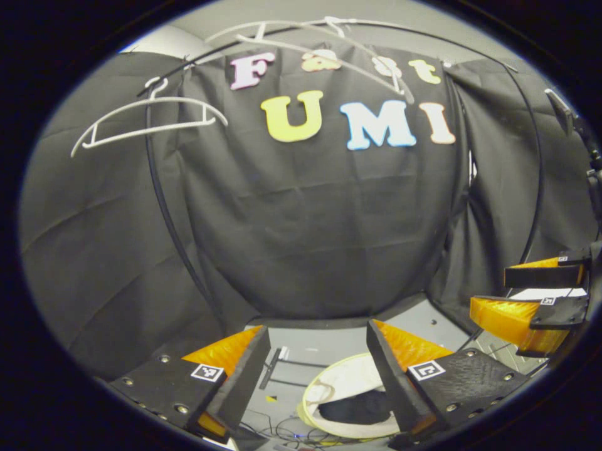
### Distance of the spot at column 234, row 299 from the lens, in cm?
110.3 cm.

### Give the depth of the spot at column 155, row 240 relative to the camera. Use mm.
715 mm from the camera.

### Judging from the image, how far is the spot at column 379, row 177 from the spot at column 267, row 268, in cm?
About 76.0 cm.

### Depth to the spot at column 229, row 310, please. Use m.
The spot at column 229, row 310 sits about 1.056 m away.

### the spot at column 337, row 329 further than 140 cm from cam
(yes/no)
no

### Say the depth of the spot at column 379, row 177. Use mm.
About 861 mm.

